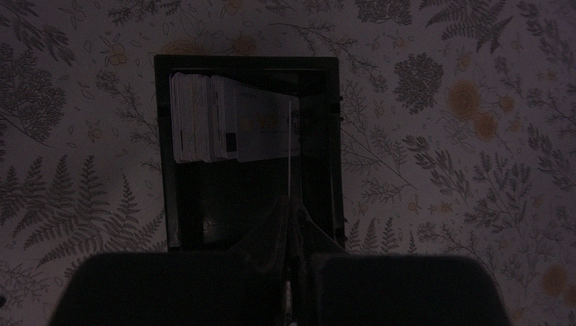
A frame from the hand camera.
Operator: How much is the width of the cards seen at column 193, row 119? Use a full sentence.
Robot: The estimated width of the cards seen at column 193, row 119 is 2.1 inches.
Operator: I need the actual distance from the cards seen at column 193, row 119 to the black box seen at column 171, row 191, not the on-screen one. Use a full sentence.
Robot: Measured in 3D, the distance from the cards seen at column 193, row 119 to the black box seen at column 171, row 191 is 1.9 inches.
